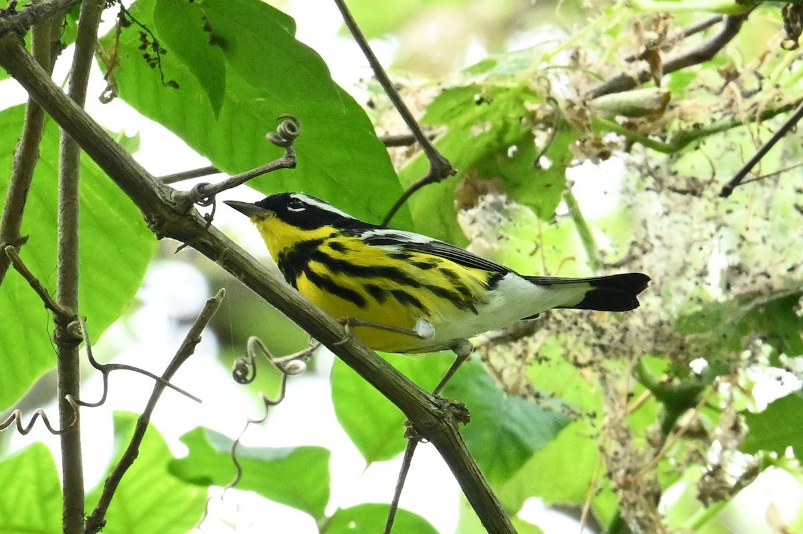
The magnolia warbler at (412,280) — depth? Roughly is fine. 35 cm.
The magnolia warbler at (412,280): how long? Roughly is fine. It's about 12 cm long.
